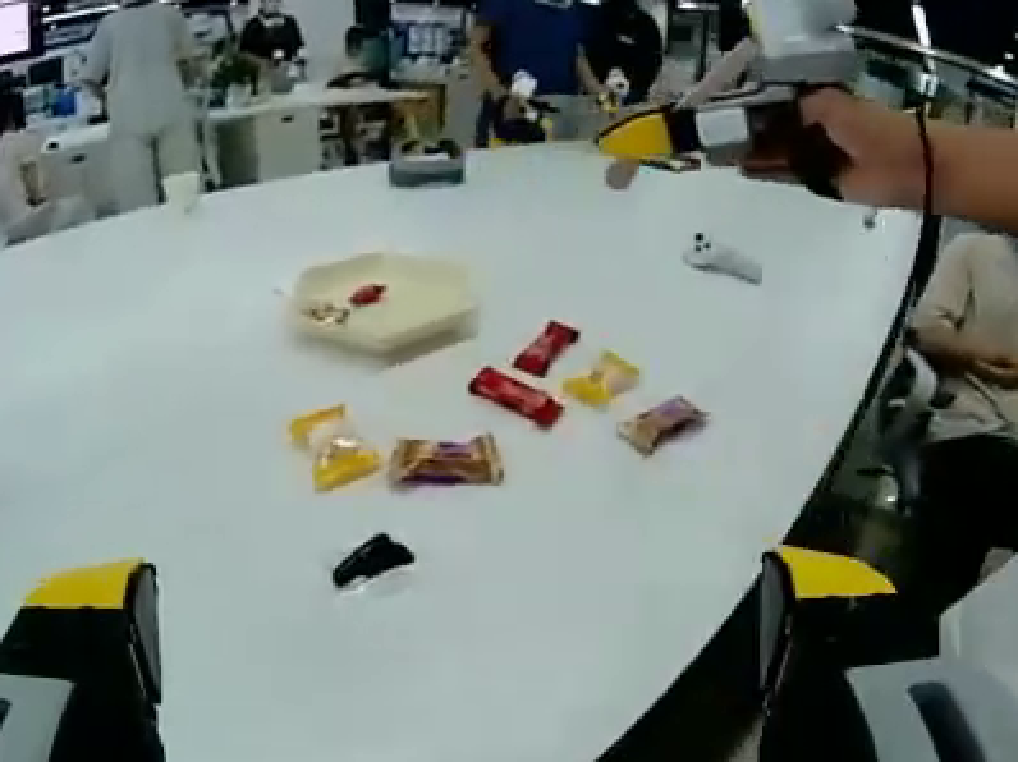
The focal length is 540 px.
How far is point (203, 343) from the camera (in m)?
0.547
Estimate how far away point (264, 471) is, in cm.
38.6
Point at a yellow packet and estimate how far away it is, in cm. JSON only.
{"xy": [341, 456], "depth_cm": 39.0}
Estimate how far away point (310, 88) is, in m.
3.942
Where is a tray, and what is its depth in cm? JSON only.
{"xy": [415, 295], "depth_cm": 64.2}
